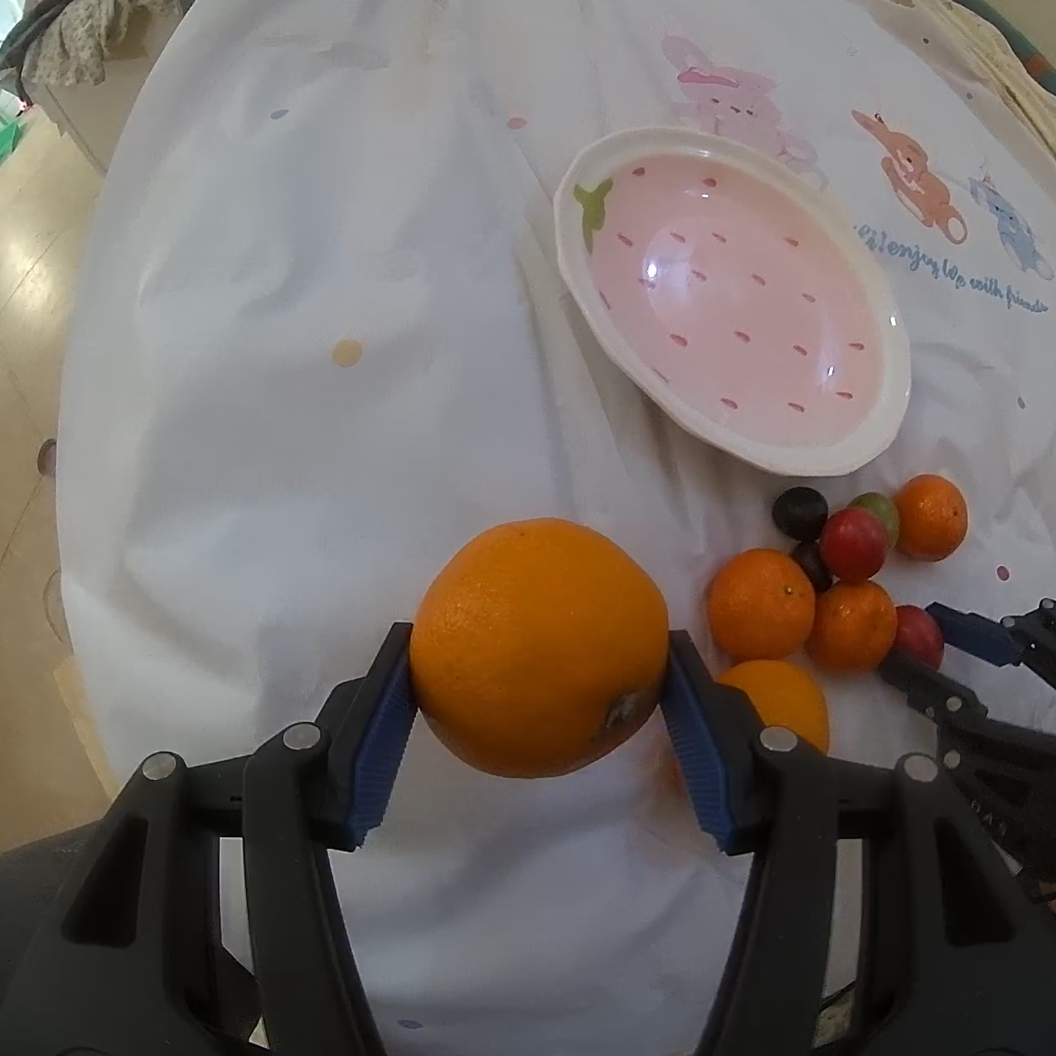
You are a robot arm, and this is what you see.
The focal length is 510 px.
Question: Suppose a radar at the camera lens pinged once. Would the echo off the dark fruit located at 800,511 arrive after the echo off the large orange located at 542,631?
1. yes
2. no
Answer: 1

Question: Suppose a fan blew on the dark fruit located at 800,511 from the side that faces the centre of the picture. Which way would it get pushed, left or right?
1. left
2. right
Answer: 2

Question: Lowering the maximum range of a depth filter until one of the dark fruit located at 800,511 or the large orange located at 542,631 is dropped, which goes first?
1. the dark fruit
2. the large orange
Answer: 1

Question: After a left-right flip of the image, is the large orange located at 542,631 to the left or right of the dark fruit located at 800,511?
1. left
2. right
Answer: 2

